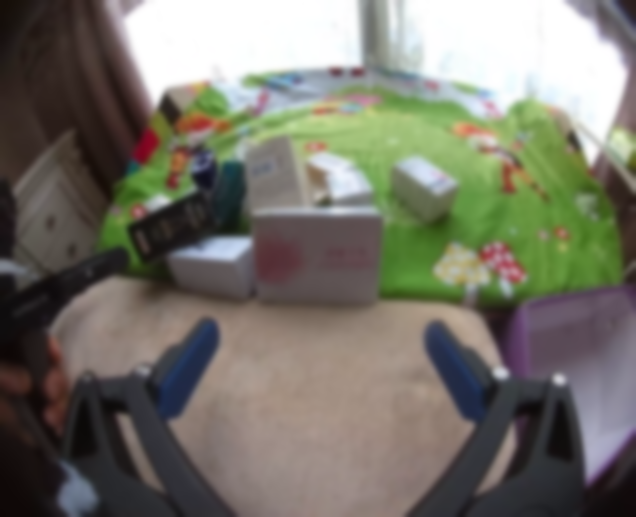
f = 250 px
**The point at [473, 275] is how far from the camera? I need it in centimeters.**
About 19.7 centimetres.

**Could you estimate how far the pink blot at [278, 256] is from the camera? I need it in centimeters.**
About 16.1 centimetres.

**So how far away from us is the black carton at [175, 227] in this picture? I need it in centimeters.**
About 18.7 centimetres.

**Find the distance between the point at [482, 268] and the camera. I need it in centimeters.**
About 20.0 centimetres.

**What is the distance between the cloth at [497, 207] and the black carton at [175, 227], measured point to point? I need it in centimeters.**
About 35.8 centimetres.

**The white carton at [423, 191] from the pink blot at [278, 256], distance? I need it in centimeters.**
About 16.0 centimetres.

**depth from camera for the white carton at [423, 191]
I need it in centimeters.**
About 22.7 centimetres.

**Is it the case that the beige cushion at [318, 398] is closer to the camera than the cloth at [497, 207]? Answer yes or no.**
Yes.

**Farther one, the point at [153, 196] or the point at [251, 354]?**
The point at [153, 196].

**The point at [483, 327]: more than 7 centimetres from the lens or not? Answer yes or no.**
Yes.

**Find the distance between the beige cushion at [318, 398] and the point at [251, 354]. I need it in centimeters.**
About 4.5 centimetres.

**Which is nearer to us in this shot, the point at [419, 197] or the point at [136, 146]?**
The point at [419, 197].

